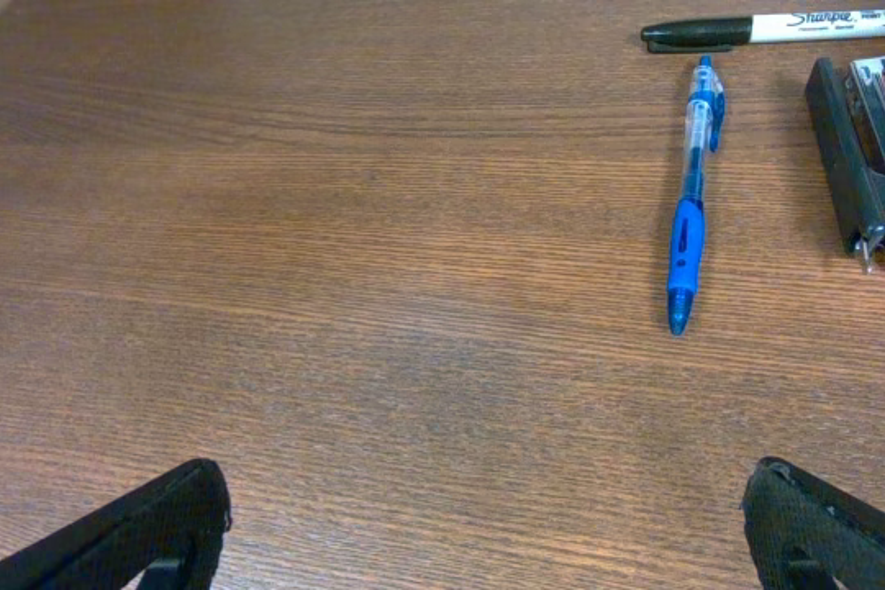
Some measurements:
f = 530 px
**What move do the gripper fingers need, in their own frame, to reach the marker at pixel (x=700, y=35)?
[A] left by 0.101 meters, then up by 0.073 meters, then forward by 0.216 meters [B] left by 0.101 meters, then down by 0.073 meters, then forward by 0.216 meters [C] right by 0.101 meters, then up by 0.073 meters, then forward by 0.216 meters [D] right by 0.101 meters, then down by 0.073 meters, then forward by 0.216 meters**
[C] right by 0.101 meters, then up by 0.073 meters, then forward by 0.216 meters

**What move do the gripper fingers need, in their own frame, to reach the stapler at pixel (x=875, y=104)?
[A] left by 0.151 meters, then down by 0.049 meters, then forward by 0.149 meters [B] right by 0.151 meters, then up by 0.049 meters, then forward by 0.149 meters [C] left by 0.151 meters, then up by 0.049 meters, then forward by 0.149 meters [D] right by 0.151 meters, then down by 0.049 meters, then forward by 0.149 meters**
[B] right by 0.151 meters, then up by 0.049 meters, then forward by 0.149 meters

**What move do the gripper fingers need, in their own frame, to reach the blue pen at pixel (x=705, y=115)?
[A] left by 0.093 meters, then down by 0.041 meters, then forward by 0.173 meters [B] right by 0.093 meters, then up by 0.041 meters, then forward by 0.173 meters [C] left by 0.093 meters, then up by 0.041 meters, then forward by 0.173 meters [D] right by 0.093 meters, then down by 0.041 meters, then forward by 0.173 meters**
[B] right by 0.093 meters, then up by 0.041 meters, then forward by 0.173 meters

